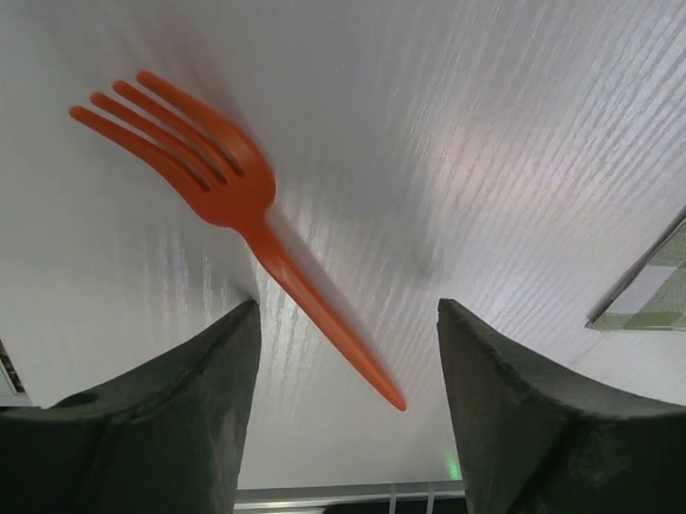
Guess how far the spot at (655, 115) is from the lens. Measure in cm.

approx. 11.4cm

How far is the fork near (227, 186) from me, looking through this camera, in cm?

approx. 11.4cm

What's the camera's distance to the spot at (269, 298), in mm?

approx. 150mm

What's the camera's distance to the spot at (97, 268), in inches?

approx. 5.2in

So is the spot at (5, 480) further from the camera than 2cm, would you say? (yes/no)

yes

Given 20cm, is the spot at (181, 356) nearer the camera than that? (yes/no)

yes

